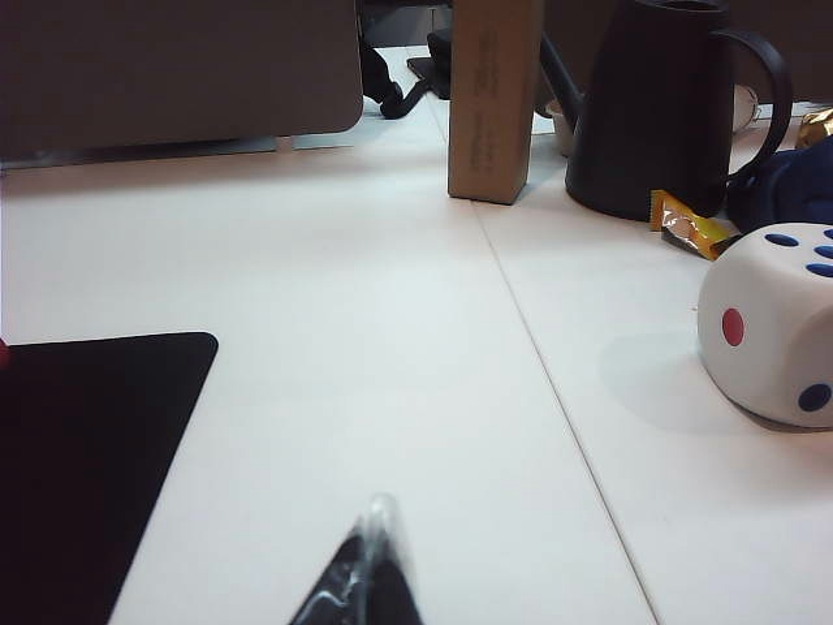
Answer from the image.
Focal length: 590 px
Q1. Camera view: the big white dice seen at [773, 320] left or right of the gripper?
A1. right

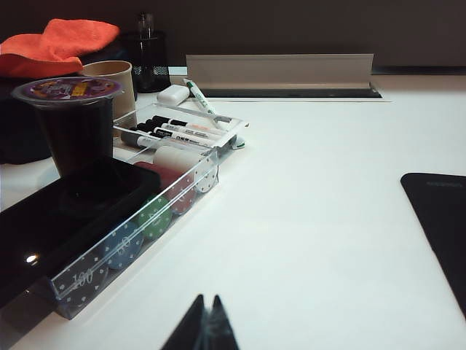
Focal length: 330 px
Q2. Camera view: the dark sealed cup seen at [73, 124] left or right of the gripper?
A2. left

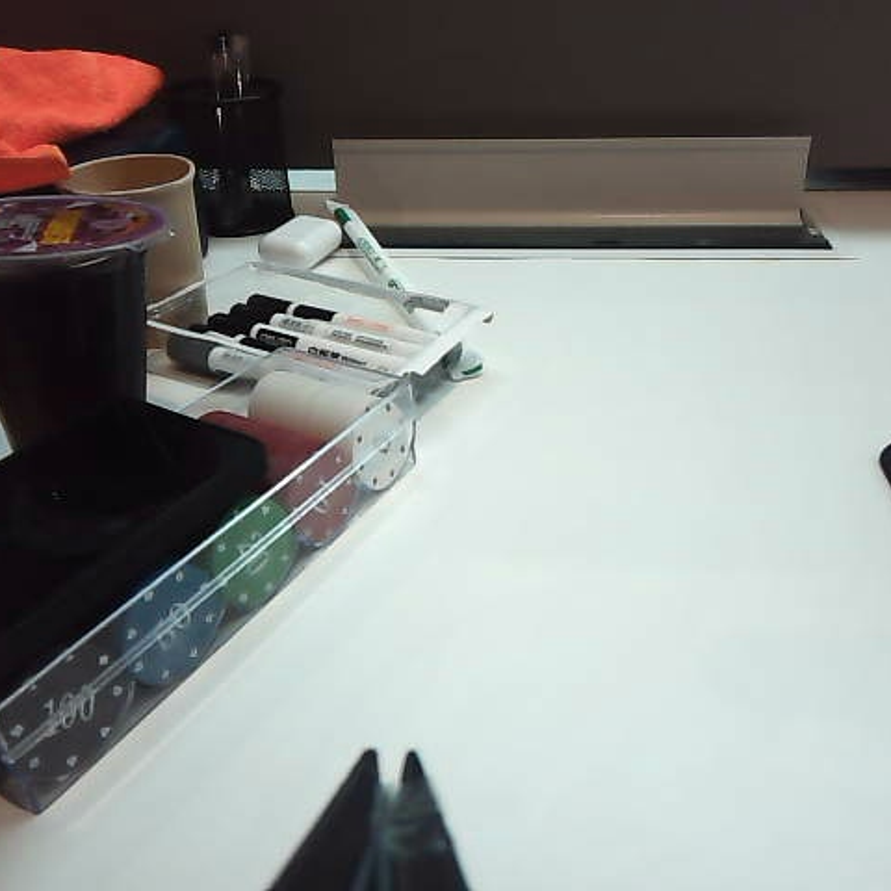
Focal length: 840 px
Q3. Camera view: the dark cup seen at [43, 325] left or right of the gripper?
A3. left

